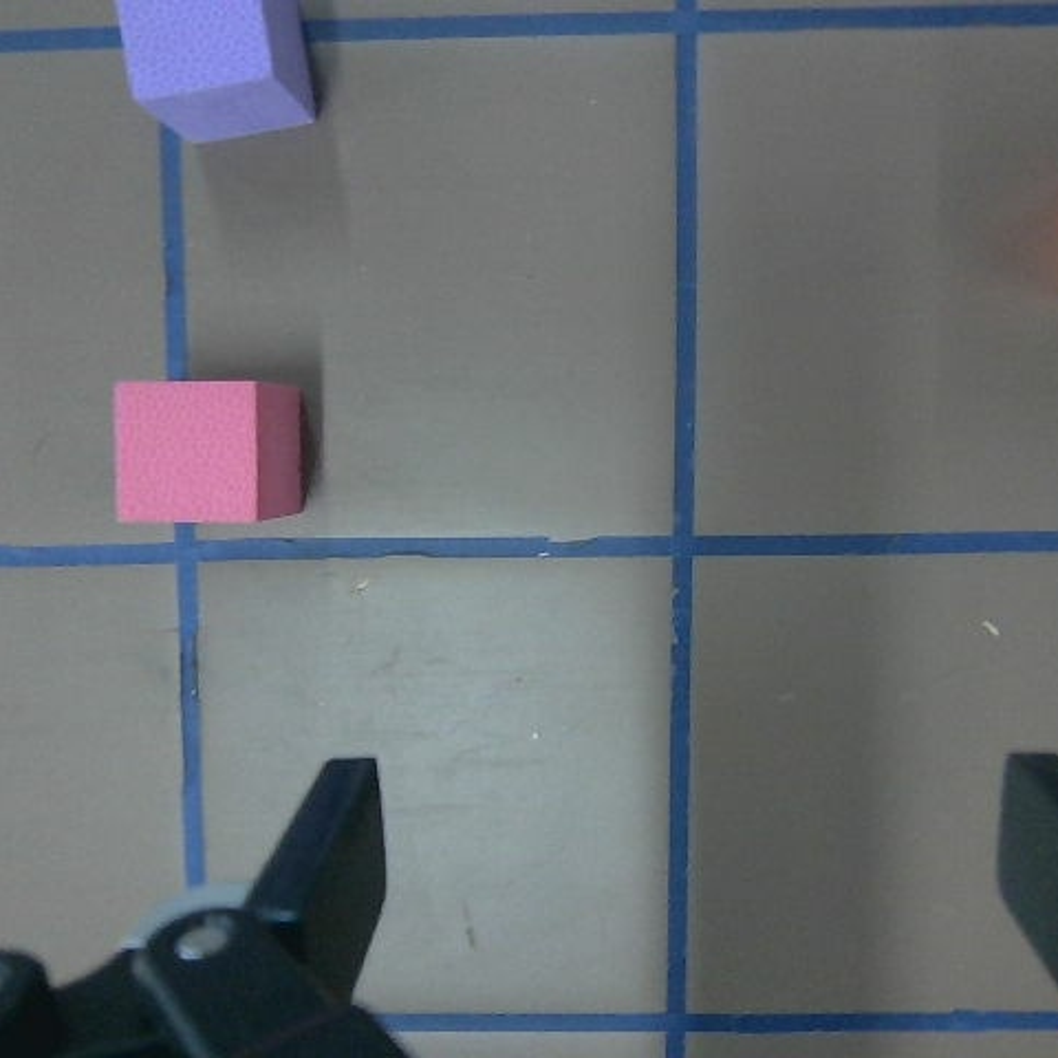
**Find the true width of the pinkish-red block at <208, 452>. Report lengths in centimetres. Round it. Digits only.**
8

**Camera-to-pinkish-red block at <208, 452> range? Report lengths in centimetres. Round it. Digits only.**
44

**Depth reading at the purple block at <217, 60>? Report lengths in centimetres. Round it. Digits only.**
41

